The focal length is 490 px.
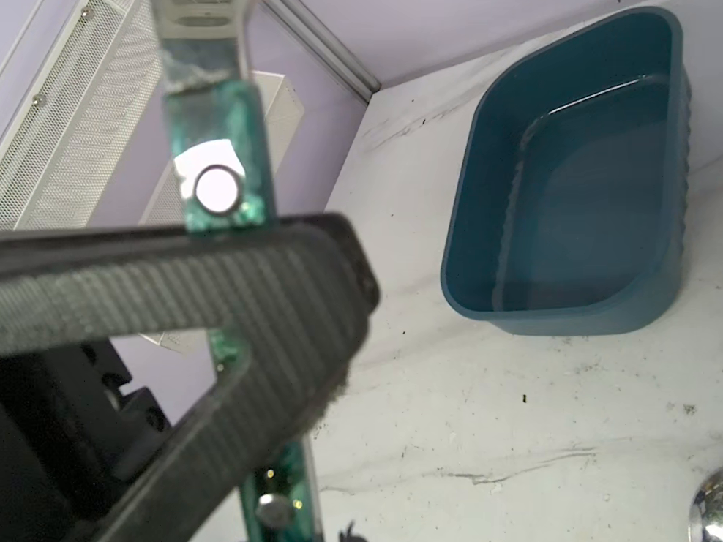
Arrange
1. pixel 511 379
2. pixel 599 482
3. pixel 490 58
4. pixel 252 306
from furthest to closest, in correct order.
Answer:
pixel 490 58, pixel 511 379, pixel 599 482, pixel 252 306

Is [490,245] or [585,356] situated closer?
[585,356]

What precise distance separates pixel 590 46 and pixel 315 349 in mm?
472

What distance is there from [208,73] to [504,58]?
2.034 feet

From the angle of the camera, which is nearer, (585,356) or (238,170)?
(238,170)

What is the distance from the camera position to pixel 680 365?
35.0 centimetres

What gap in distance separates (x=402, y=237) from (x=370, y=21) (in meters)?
0.319

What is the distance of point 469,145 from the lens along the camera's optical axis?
47.9cm

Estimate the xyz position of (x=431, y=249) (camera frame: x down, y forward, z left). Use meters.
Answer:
(-0.022, 0.557, -0.071)

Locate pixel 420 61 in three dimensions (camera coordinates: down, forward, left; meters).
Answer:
(-0.291, 0.755, -0.080)

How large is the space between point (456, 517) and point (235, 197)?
1.319ft

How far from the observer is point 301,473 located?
0.243 ft

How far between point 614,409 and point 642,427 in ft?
0.064

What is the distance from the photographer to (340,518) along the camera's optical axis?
1.570 feet

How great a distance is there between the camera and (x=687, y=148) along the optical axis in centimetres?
40.1

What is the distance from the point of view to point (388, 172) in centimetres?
67.7

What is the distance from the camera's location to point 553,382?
1.310ft

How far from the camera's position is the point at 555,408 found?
15.32 inches

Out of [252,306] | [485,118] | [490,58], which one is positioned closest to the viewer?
[252,306]

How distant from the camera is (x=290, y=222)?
6.4cm

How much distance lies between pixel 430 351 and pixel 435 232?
0.438 ft

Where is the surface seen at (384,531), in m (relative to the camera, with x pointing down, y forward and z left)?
(0.217, 0.440, -0.017)

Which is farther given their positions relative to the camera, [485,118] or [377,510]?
[485,118]
